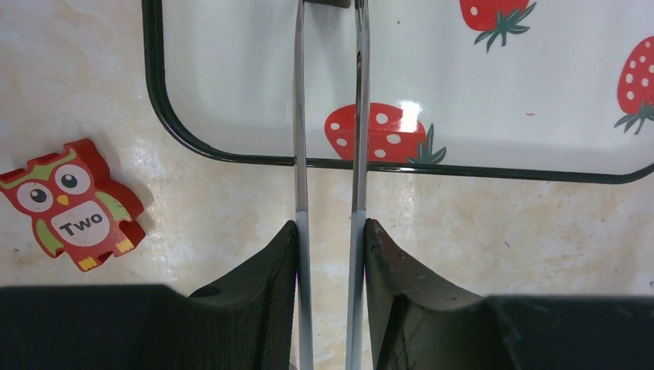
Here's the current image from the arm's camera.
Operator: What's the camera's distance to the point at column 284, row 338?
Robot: roughly 0.080m
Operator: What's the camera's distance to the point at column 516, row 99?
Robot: roughly 0.223m
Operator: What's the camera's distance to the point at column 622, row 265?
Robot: roughly 0.284m
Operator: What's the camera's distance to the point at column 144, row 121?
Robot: roughly 0.197m
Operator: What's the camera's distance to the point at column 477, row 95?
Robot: roughly 0.219m
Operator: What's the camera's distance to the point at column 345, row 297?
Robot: roughly 0.254m
